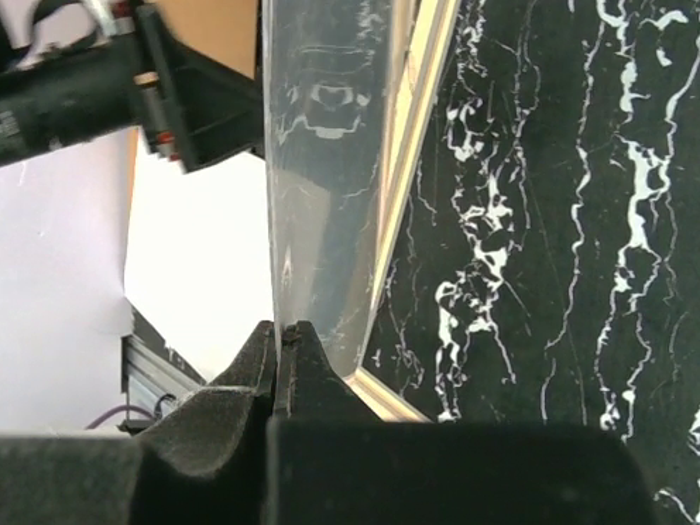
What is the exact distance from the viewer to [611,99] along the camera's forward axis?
376mm

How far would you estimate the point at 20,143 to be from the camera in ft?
1.20

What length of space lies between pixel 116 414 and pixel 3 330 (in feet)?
0.76

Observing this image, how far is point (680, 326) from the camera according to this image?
36.1cm

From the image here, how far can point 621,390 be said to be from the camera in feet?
1.27

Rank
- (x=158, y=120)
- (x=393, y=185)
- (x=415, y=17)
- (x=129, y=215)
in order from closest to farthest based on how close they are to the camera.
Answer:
(x=158, y=120), (x=415, y=17), (x=393, y=185), (x=129, y=215)

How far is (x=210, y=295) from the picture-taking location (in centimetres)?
73.4

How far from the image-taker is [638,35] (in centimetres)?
36.2

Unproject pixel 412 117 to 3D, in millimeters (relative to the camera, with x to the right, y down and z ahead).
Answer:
(48, -113, 483)

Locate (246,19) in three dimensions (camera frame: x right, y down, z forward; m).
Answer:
(-0.108, -0.252, 0.626)

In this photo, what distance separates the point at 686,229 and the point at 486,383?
0.578 ft

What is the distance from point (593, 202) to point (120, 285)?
72.2 centimetres

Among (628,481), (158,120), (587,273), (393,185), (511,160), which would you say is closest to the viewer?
(628,481)

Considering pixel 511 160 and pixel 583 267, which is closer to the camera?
pixel 583 267

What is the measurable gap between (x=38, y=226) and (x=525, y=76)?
67.1cm

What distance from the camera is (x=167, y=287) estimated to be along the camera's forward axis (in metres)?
0.81

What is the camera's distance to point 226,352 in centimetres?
72.1

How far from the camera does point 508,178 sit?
43.1 cm

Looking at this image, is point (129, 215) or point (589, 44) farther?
point (129, 215)

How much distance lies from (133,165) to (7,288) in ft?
0.79

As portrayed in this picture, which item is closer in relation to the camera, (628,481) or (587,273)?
(628,481)

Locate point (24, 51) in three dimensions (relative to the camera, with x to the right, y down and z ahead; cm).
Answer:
(-19.9, -12.9, 36.0)

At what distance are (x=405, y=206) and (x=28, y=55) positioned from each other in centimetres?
29.1
